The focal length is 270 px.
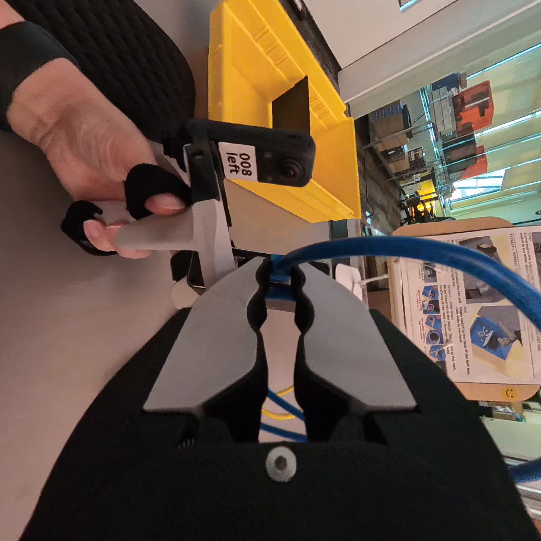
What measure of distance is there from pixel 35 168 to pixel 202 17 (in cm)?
32.3

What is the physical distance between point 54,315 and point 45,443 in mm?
89

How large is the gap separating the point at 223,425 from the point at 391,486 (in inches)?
1.38

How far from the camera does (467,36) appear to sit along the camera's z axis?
2.392 metres

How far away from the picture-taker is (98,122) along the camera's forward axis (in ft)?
0.625

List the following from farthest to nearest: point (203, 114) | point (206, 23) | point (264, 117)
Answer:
point (264, 117)
point (206, 23)
point (203, 114)

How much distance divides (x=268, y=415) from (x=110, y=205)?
0.323 m

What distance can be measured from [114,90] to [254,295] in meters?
0.269

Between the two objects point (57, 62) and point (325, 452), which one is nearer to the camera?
point (325, 452)

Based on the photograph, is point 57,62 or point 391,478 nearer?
point 391,478

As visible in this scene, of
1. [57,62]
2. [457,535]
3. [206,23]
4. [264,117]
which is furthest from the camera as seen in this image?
[264,117]

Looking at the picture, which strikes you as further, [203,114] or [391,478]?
[203,114]

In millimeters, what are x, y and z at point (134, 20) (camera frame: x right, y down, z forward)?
(-132, -244, 277)

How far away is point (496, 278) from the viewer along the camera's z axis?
0.220 feet

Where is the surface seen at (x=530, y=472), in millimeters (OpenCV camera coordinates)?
(98, 76, 93)

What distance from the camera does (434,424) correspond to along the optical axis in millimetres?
57

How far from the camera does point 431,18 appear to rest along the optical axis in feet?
8.486

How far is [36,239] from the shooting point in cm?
20.9

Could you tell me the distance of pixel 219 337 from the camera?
0.275 ft

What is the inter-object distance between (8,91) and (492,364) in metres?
0.695

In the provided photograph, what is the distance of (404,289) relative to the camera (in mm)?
514

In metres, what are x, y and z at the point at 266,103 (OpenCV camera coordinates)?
(-0.004, -0.289, 0.475)

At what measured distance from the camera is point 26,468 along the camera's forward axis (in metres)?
0.186
